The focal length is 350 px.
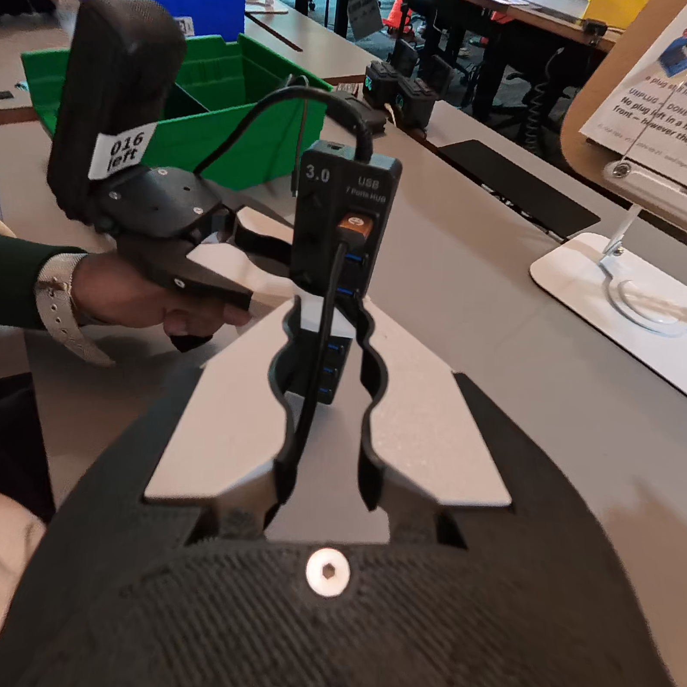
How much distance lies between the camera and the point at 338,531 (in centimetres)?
23.7

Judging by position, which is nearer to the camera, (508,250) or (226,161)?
(226,161)

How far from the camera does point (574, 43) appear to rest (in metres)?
1.37

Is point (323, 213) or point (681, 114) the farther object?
point (681, 114)

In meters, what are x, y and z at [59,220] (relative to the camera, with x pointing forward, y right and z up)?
(0.359, -0.307, 0.133)

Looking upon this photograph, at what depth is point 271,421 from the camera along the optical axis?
0.08m

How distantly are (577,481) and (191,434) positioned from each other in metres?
0.31

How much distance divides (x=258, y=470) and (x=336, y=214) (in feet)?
0.41

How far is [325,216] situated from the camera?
0.16 m

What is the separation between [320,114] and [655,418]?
48.1 centimetres

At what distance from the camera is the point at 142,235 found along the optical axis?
0.577 feet

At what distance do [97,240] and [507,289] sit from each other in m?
0.45

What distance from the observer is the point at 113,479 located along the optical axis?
0.07 m

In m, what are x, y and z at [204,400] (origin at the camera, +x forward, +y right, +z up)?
(0.083, -0.034, -0.014)

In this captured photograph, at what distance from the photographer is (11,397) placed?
0.35m

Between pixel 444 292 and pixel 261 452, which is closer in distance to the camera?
pixel 261 452

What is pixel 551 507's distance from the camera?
65 mm

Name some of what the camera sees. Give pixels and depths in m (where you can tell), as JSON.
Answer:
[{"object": "braided cable", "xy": [321, 347]}, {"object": "orange plug", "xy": [356, 227], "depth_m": 0.156}, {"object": "green bin", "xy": [211, 104]}]
